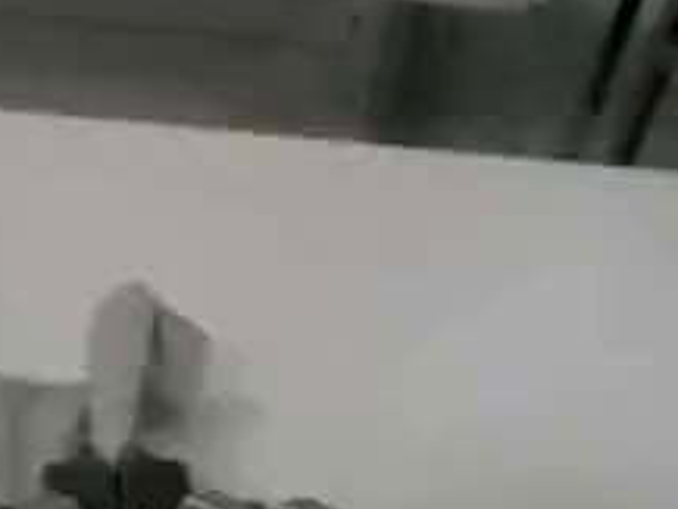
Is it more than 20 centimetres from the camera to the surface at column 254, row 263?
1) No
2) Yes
2)
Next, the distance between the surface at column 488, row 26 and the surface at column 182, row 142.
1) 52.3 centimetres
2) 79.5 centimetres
2)
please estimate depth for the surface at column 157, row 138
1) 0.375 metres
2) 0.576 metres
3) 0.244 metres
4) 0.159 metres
1)
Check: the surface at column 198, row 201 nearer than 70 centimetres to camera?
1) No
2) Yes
2)
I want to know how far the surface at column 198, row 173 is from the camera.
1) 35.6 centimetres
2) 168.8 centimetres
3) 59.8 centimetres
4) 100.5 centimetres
1)
